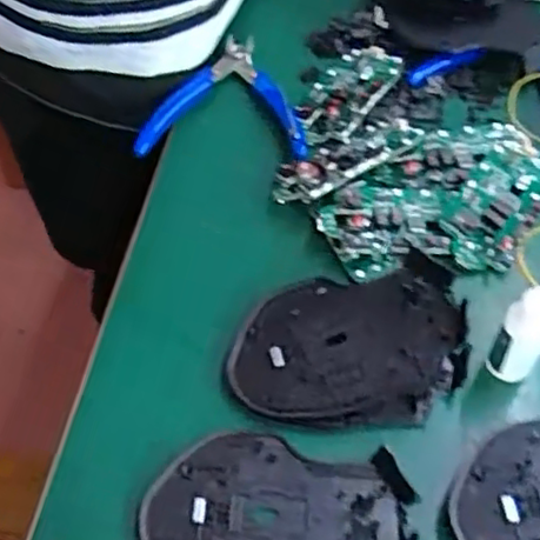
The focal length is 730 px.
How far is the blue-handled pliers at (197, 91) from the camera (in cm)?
48.8
